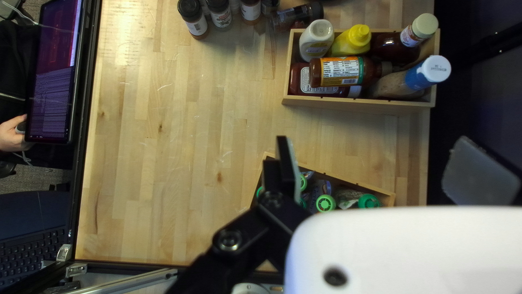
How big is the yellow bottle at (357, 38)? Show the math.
Actual size ≈ 6.7 cm
Opposite edges: (333, 42), (371, 37)
Size in the image = √((371 - 333)² + (42 - 37)²) = 38 px
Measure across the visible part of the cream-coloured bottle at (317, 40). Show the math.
Actual size ≈ 5.6 cm
Opposite edges: (304, 31), (328, 49)
Size in the image = √((328 - 304)² + (49 - 31)²) = 30 px
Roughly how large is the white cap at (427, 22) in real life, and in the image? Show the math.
Actual size ≈ 3.9 cm
Opposite edges: (416, 35), (434, 15)
Size in the image = √((434 - 416)² + (35 - 15)²) = 27 px
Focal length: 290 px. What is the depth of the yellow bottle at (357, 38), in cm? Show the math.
Distance = focal length · actual size / size in the image = 290 · 6.7 / 38 = 51.1 cm
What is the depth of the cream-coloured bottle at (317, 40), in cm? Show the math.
Distance = focal length · actual size / size in the image = 290 · 5.6 / 30 = 54.1 cm
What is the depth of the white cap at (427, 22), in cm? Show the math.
Distance = focal length · actual size / size in the image = 290 · 3.9 / 27 = 41.9 cm
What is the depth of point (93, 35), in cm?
64.6
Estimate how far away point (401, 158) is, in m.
0.63
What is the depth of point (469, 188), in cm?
14.0
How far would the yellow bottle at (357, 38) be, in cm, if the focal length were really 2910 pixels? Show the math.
Distance = focal length · actual size / size in the image = 2910 · 6.7 / 38 = 513.1 cm
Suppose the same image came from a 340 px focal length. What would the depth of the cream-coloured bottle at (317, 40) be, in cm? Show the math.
Distance = focal length · actual size / size in the image = 340 · 5.6 / 30 = 63.5 cm
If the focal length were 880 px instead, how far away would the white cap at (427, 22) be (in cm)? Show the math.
Distance = focal length · actual size / size in the image = 880 · 3.9 / 27 = 127.1 cm
